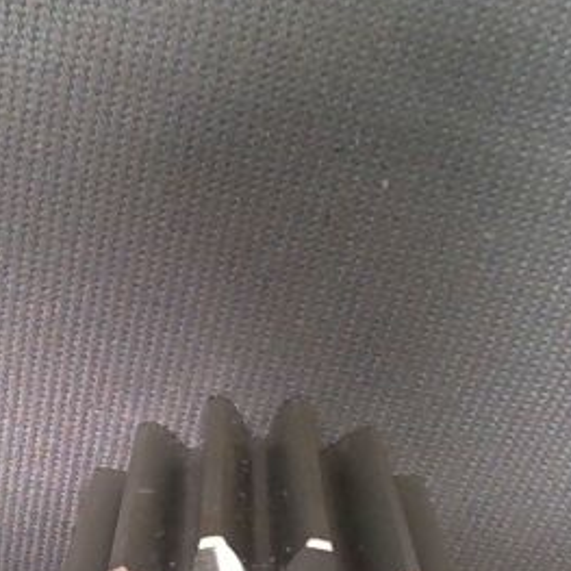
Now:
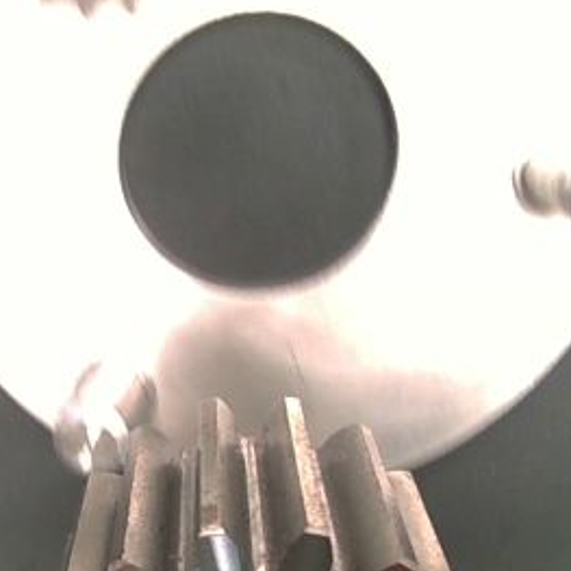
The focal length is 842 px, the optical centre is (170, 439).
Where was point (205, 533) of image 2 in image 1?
moved
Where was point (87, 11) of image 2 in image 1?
out of view
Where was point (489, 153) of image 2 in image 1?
out of view
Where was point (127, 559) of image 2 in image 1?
moved
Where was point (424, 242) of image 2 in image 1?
out of view
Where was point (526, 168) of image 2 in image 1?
out of view
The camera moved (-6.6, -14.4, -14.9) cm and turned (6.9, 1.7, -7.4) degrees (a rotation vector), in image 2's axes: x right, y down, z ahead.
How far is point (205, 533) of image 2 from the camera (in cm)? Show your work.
Match in image 1: it moved, so can't triangulate
Estimated depth: about 7.7 cm
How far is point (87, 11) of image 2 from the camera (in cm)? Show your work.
Match in image 1: out of view, so can't triangulate
Estimated depth: about 14.2 cm
